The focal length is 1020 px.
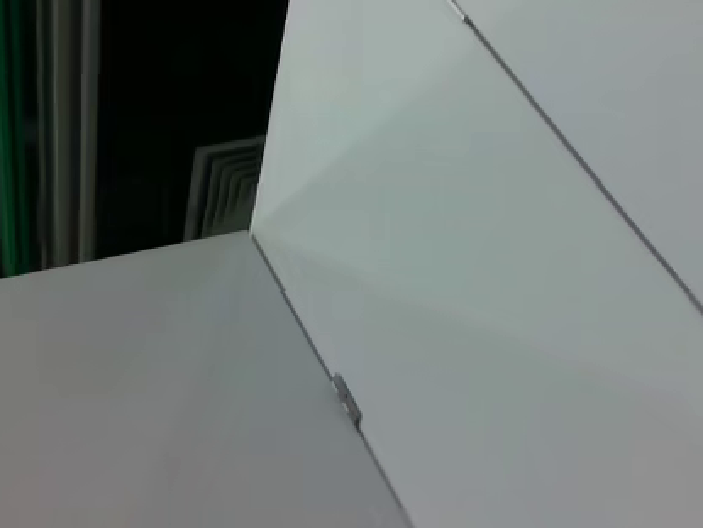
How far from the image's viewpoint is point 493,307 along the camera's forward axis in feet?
2.06

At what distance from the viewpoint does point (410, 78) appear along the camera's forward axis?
0.66 meters

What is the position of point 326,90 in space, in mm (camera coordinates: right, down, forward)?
(-19, -129, 765)

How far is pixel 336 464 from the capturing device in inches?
32.08

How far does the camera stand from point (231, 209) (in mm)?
3122

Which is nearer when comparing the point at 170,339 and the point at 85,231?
the point at 170,339

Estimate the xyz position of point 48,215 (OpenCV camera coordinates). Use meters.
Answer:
(-0.792, -0.126, 2.715)

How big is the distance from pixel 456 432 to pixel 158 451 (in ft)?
0.78

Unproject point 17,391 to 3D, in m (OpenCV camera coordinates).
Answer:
(-0.257, 0.099, 0.801)

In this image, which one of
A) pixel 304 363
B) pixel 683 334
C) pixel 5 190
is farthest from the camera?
pixel 5 190

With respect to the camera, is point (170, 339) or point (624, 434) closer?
point (624, 434)

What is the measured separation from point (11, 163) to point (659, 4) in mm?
2334

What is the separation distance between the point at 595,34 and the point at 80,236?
241.1cm

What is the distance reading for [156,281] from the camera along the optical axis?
90.8 cm

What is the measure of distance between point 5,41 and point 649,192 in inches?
81.76

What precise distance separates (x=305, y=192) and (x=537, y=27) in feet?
1.11

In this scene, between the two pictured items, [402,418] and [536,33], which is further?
[402,418]

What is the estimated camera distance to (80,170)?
2.59 meters

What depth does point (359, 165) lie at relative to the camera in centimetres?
74.5

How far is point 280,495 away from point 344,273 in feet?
0.58

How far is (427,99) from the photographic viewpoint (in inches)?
25.29

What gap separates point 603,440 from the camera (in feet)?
1.84

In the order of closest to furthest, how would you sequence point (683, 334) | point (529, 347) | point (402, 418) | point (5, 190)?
point (683, 334) < point (529, 347) < point (402, 418) < point (5, 190)
